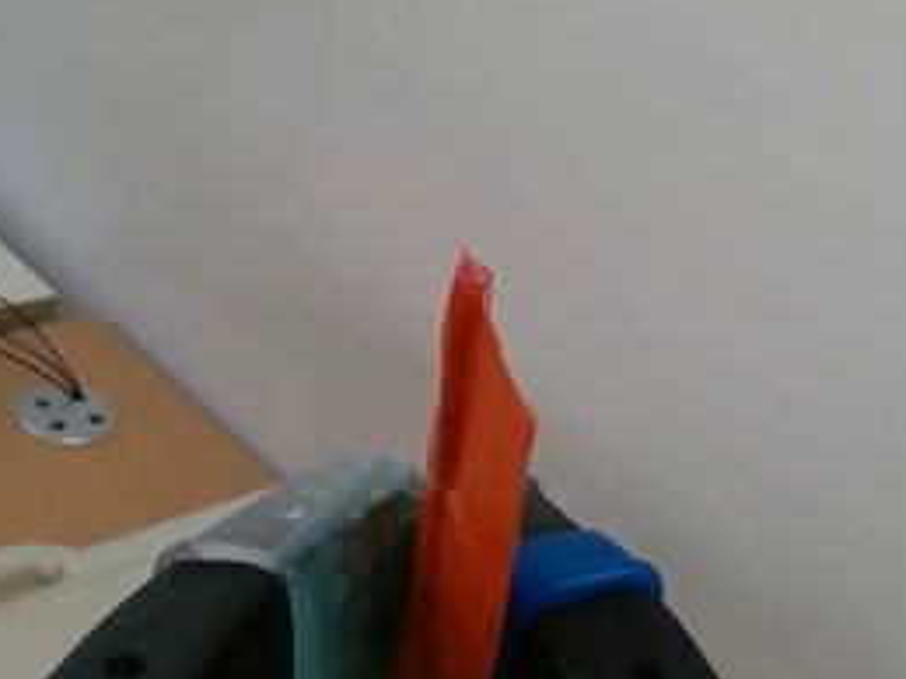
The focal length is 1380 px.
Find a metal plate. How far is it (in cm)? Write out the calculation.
Pixel: (61, 418)
Edges: (15, 409), (112, 424)
Span in the image = sqrt((112 - 15)**2 + (424 - 409)**2) = 98 px
True span ~ 7.4 cm
Distance from the camera = focal length * true span / span in the image = 1380 * 7.4 / 98 = 104.2 cm
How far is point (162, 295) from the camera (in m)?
1.136
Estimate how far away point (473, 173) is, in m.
0.877
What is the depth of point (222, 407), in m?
1.129
